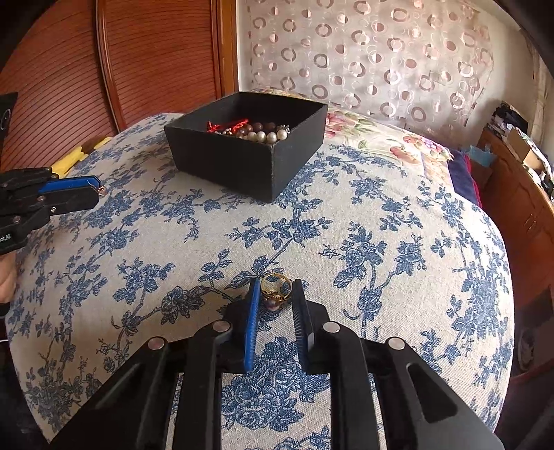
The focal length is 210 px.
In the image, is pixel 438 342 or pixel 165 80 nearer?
pixel 438 342

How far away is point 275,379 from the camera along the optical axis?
0.096 meters

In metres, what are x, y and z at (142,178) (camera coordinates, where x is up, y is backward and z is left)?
(0.066, -0.212, 0.159)

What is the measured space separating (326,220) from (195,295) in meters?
0.114

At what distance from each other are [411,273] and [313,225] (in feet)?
0.285

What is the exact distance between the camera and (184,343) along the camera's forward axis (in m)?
0.071

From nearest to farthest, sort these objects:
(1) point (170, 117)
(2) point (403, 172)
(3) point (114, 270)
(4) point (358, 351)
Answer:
(4) point (358, 351) < (3) point (114, 270) < (2) point (403, 172) < (1) point (170, 117)

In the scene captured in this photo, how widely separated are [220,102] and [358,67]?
6.054 ft

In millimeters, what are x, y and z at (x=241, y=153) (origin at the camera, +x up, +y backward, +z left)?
(61, -152, 26)

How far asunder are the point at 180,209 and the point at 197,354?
0.475 ft

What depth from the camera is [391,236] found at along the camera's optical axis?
0.159 meters

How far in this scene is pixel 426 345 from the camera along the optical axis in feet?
0.333

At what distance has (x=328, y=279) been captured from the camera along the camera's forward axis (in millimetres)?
137

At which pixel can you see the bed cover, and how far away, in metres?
(381, 225), 0.166 metres

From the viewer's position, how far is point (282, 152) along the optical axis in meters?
0.153

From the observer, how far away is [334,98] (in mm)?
1647

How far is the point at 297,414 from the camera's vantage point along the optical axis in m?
0.084

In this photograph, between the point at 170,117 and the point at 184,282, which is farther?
the point at 170,117

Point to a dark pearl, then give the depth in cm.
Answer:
(273,304), 12.3 cm

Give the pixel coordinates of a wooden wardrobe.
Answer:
(138, 62)
